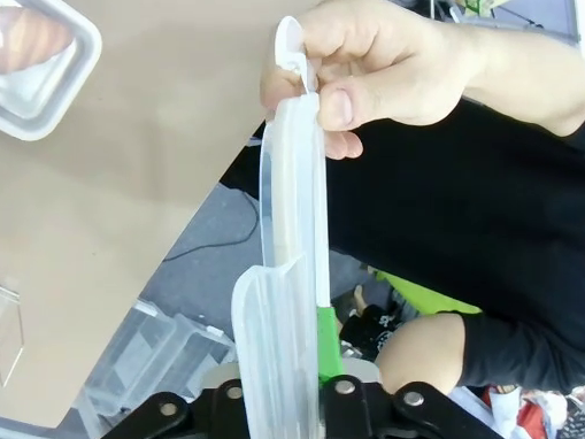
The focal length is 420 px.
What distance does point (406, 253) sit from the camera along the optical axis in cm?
57.4

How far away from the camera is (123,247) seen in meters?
0.523

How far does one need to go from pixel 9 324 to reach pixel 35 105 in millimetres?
281

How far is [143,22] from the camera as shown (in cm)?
42.9

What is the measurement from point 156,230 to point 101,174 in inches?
4.52

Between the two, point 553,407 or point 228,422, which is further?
point 553,407

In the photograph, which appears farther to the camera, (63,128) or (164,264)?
(164,264)

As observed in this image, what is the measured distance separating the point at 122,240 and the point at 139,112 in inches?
6.63

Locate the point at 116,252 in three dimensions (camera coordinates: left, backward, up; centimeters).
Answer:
(23.1, -51.8, -4.1)

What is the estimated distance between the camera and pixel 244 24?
20.21 inches

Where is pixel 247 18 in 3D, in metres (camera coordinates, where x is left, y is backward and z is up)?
(0.058, -0.512, 0.267)

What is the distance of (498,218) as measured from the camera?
485 millimetres

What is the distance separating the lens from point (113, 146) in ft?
1.531

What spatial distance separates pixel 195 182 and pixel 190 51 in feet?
0.579

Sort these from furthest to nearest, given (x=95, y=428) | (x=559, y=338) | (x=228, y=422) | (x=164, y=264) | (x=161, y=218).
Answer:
(x=164, y=264) → (x=95, y=428) → (x=161, y=218) → (x=559, y=338) → (x=228, y=422)

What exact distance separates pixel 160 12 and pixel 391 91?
1.223ft

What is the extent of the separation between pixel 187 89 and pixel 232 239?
54.59 inches

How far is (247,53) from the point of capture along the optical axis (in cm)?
53.4

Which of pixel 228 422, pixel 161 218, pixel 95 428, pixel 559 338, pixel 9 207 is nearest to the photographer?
pixel 228 422

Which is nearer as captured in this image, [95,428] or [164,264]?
[95,428]

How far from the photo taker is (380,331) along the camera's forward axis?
2.371 metres

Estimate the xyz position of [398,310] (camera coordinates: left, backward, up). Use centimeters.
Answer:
(-77.8, -296.4, -66.4)

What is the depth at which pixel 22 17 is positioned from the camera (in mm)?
309
